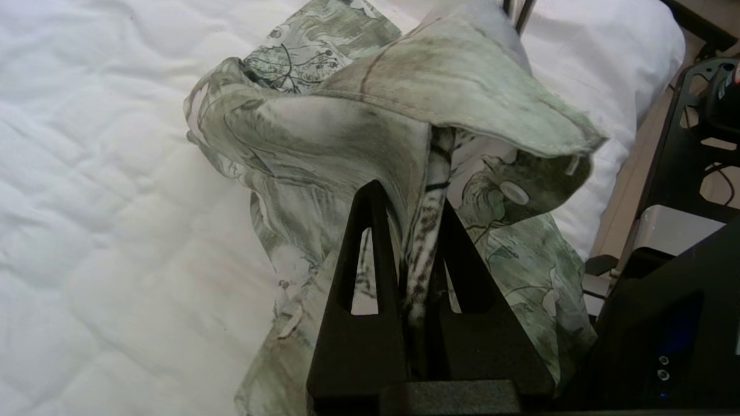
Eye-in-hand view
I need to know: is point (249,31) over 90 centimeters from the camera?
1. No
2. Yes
1
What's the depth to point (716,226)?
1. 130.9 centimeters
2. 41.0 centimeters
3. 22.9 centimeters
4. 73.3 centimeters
2
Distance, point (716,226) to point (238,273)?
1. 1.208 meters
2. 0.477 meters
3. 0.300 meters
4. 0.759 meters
2
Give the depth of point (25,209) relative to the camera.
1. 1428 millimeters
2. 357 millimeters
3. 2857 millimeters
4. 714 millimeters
2
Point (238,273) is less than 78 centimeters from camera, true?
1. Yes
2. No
1
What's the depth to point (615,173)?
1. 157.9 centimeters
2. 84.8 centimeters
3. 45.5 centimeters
3
